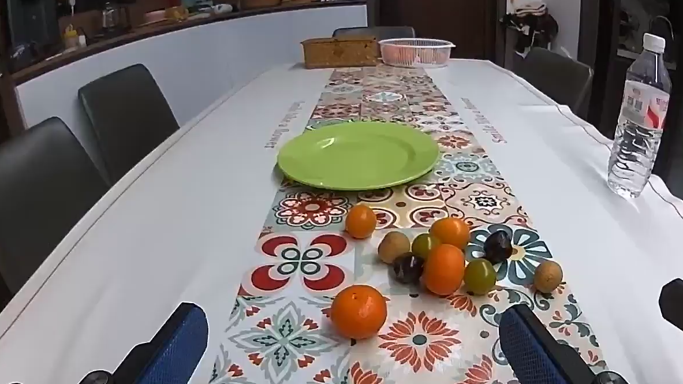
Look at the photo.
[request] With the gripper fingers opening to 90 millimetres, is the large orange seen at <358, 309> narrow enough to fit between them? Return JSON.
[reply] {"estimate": true}
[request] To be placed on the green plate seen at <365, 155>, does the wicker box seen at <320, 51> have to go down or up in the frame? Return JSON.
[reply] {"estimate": "down"}
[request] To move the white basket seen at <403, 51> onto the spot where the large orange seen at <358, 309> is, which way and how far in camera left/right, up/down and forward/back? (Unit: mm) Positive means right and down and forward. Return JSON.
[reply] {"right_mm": -163, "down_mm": 577, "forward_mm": -857}
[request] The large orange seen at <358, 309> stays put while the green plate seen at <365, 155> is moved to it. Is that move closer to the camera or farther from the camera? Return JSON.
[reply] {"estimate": "closer"}
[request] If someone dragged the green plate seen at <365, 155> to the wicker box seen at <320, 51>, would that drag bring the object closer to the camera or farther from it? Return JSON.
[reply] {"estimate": "farther"}
